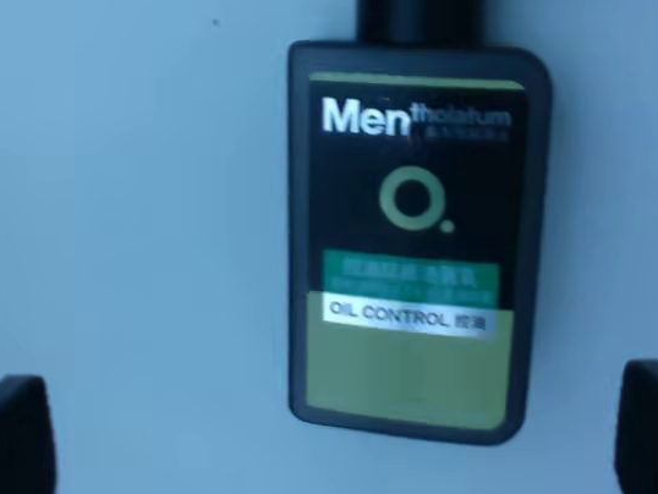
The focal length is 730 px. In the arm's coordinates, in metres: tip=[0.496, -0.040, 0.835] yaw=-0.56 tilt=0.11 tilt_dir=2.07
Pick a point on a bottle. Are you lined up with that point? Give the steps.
Bottle: pixel (415, 239)
Where the gripper would land: (349, 256)
Offset right in the image ≈ 0.015 m
Offset up in the image ≈ 0.006 m
Image right, in the arm's axes = (cos(yaw), sin(yaw)) = (cos(-0.56), sin(-0.56)) = (0.847, -0.531)
Image up, in the arm's axes = (-sin(yaw), cos(yaw)) = (0.531, 0.847)
Move = offset right × image right + offset up × image up = 0.015 × (0.847, -0.531) + 0.006 × (0.531, 0.847) = (0.016, -0.003) m
Target = tip + move = (0.496, -0.040) + (0.016, -0.003) = (0.512, -0.043) m
Length of the move = √(0.016² + (-0.003)²) = 0.016 m
Lined up (within 0.02 m)? 0.016 < 0.02, so yes
